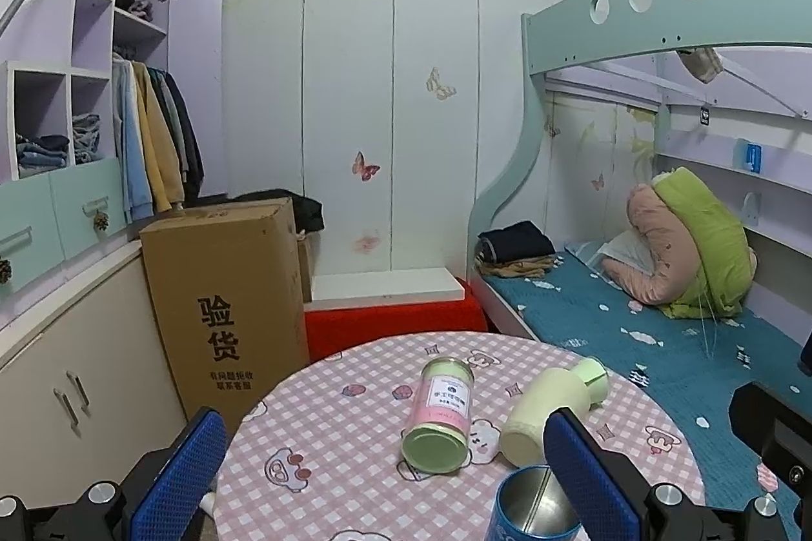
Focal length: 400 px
A laser rangefinder at the camera fires one pulse that strikes both the pink cup @ (441, 416) and the blue metal cup @ (525, 532). Does the reflection off the pink cup @ (441, 416) come back later? -> Yes.
With one ping from a sonar on the camera, would it pick up the echo off the blue metal cup @ (525, 532) after the one off the pink cup @ (441, 416)? -> No.
Does a rightward nudge carry the tall cardboard box @ (228, 294) away from the centre or toward the centre of the image? -> Toward the centre.
